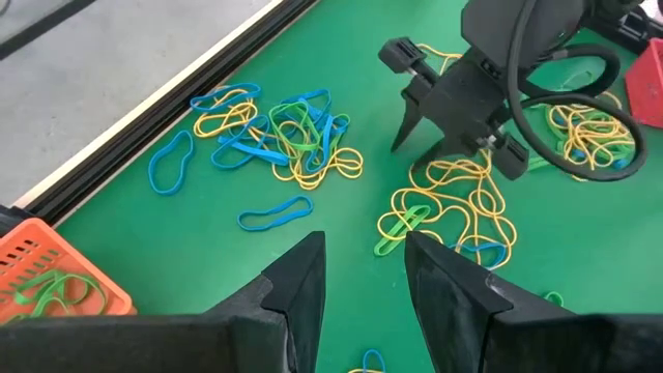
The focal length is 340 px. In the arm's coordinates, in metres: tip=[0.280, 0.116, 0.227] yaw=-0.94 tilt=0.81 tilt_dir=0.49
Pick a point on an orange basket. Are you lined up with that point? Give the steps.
Orange basket: at (35, 252)
Spot straight below the gripper: (311, 315)
Gap right in the image ≈ -0.234 m
Gap up in the image ≈ 0.042 m
Image right, in the arm's axes = (cos(yaw), sin(yaw)) = (cos(-0.94), sin(-0.94)) = (0.590, -0.808)
Image up, in the arm's axes = (-sin(yaw), cos(yaw)) = (0.808, 0.590)
Move = gap right × image right + gap up × image up = -0.234 × (0.590, -0.808) + 0.042 × (0.808, 0.590) = (-0.104, 0.214) m
Goal = tip + move = (0.280, 0.116) + (-0.104, 0.214) = (0.176, 0.330) m
Length of the move = √((-0.104)² + 0.214²) = 0.238 m
Lined up (within 0.02 m)? 0.238 ≥ 0.02, so no
